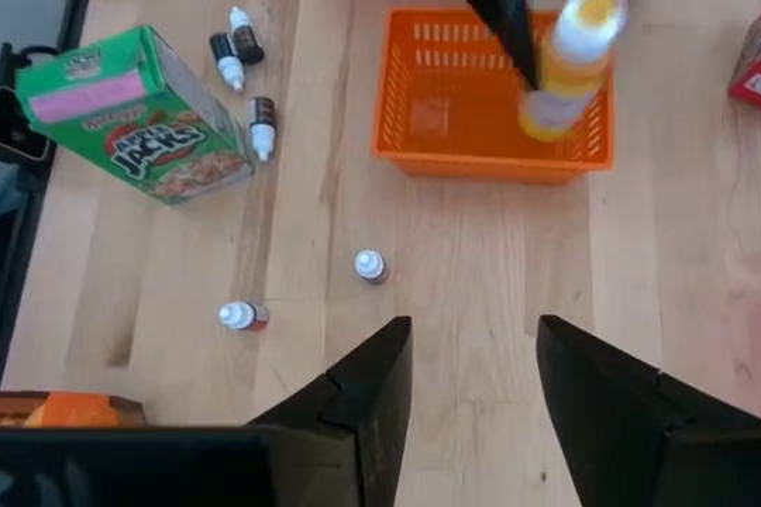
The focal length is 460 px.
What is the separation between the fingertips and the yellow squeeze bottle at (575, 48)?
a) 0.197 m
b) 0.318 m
a) 0.197 m
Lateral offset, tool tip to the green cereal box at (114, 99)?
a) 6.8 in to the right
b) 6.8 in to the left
b) 6.8 in to the left
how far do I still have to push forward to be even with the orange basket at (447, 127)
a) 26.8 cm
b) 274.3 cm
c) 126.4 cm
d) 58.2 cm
a) 26.8 cm
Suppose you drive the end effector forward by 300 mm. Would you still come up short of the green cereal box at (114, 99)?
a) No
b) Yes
a) No
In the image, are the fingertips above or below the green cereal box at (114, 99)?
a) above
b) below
b) below
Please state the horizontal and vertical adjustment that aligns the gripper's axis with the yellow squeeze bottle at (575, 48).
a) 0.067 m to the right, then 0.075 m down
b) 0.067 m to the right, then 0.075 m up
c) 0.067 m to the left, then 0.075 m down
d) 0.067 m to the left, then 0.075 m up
b) 0.067 m to the right, then 0.075 m up
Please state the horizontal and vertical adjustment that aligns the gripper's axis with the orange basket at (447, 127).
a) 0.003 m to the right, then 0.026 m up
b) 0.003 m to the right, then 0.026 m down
a) 0.003 m to the right, then 0.026 m up
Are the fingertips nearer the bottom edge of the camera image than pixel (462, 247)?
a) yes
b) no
a) yes
